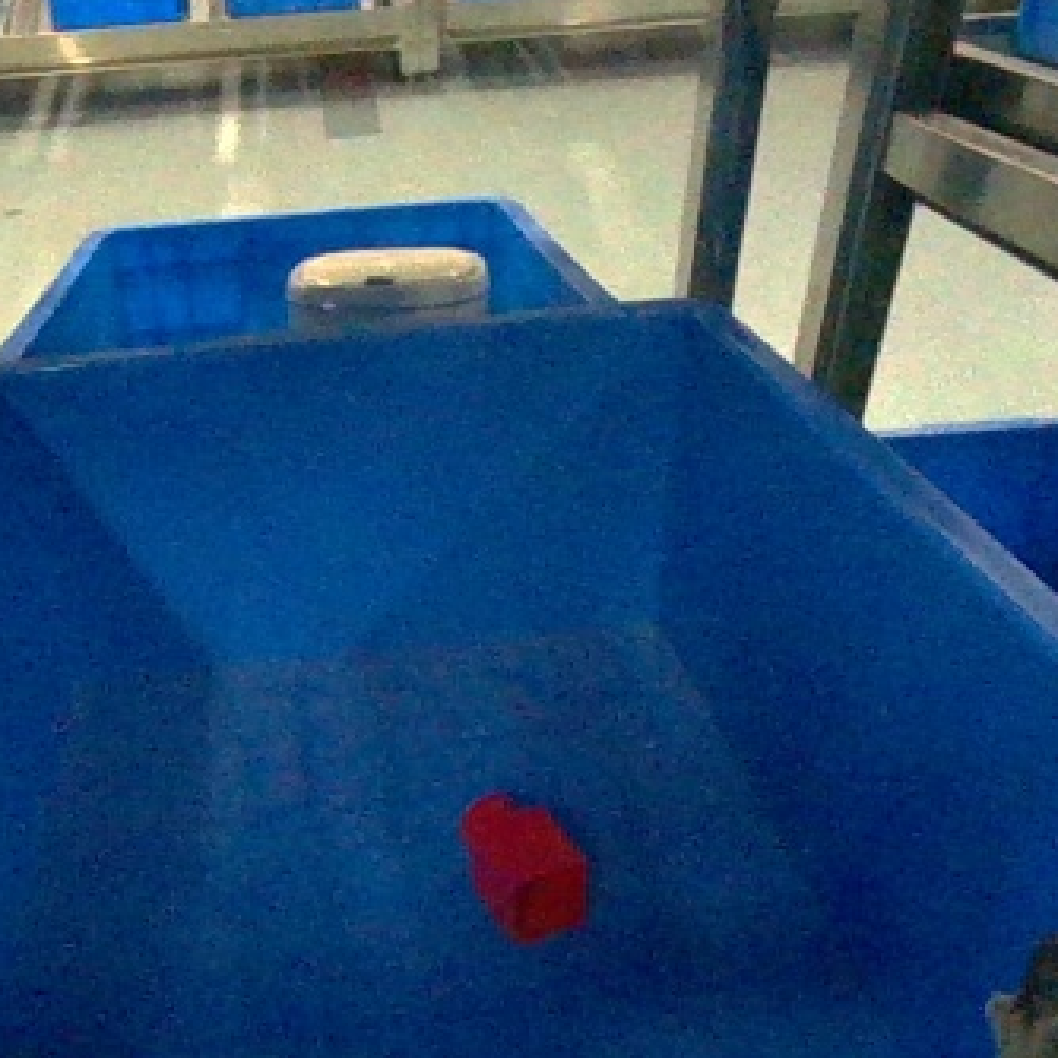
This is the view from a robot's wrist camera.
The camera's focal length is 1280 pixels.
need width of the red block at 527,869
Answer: 4.1 centimeters.
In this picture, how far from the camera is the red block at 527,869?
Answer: 47.7 centimeters.
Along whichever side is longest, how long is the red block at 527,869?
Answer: 6.3 centimeters.
